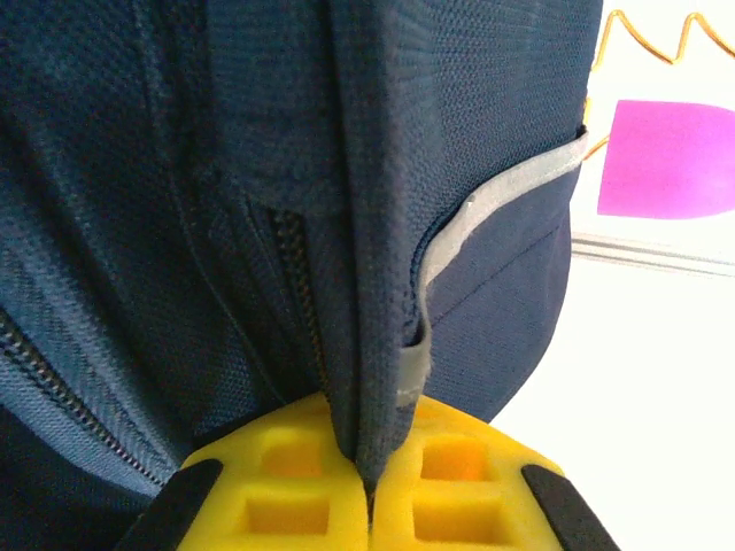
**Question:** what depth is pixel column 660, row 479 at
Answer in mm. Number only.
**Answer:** 604

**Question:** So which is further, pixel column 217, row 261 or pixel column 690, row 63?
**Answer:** pixel column 690, row 63

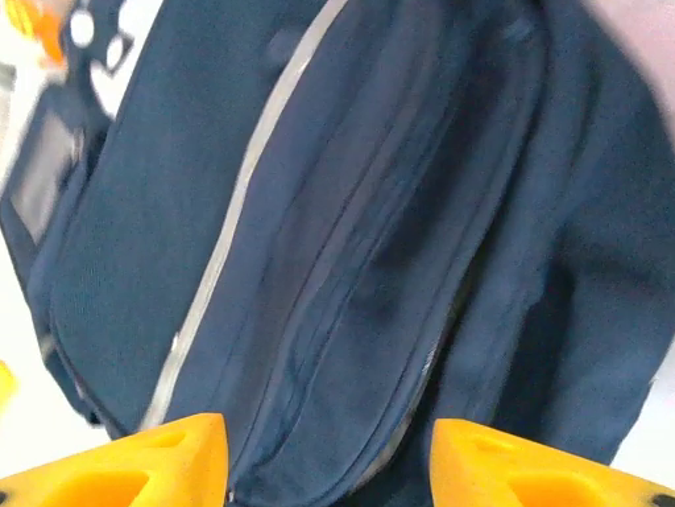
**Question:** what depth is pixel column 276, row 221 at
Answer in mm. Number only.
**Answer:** 186

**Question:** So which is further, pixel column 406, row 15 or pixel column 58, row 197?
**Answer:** pixel column 58, row 197

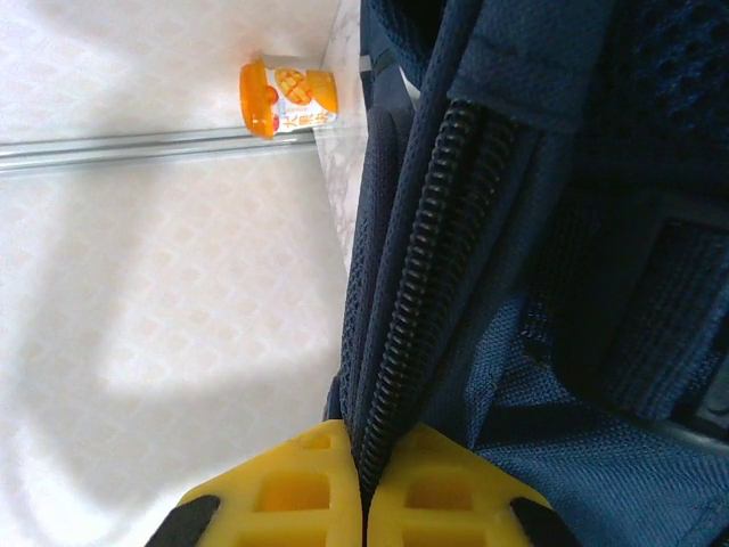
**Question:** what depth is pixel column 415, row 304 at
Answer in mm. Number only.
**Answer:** 65

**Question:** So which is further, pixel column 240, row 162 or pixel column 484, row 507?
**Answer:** pixel column 240, row 162

